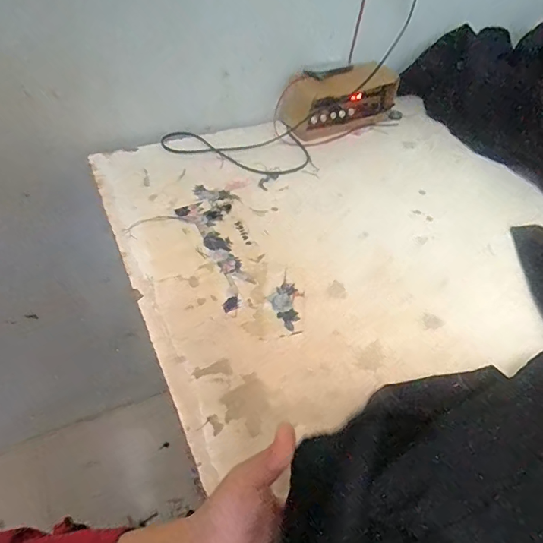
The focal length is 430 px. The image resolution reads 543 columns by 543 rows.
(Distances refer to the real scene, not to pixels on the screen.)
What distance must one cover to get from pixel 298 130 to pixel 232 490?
0.541 m

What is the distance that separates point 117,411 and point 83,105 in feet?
2.556

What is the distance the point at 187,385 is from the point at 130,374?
70.7 cm

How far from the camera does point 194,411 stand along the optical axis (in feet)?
1.258

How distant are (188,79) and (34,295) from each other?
0.471m

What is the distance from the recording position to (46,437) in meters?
1.028

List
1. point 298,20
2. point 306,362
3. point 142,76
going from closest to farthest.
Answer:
1. point 306,362
2. point 142,76
3. point 298,20

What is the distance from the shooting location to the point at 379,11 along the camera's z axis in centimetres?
68.3

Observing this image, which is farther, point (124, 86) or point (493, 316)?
point (124, 86)

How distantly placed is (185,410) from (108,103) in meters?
0.443

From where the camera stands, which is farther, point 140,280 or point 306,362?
point 140,280

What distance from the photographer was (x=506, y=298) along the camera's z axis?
0.496 meters

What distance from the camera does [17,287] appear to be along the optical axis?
738 mm

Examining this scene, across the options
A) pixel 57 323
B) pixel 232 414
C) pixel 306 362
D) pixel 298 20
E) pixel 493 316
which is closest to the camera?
pixel 232 414

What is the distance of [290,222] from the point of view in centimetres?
56.2

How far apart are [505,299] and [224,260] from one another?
329mm

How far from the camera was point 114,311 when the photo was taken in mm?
866

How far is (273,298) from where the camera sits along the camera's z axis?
0.477m

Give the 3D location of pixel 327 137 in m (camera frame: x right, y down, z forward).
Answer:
(0.092, -0.221, 0.700)

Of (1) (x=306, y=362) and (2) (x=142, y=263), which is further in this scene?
(2) (x=142, y=263)

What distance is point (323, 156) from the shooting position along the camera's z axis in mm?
667

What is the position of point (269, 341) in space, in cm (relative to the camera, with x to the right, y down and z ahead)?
(-0.2, 7.2, 44.0)

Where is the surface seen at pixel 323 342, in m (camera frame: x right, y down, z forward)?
(0.054, 0.073, 0.440)
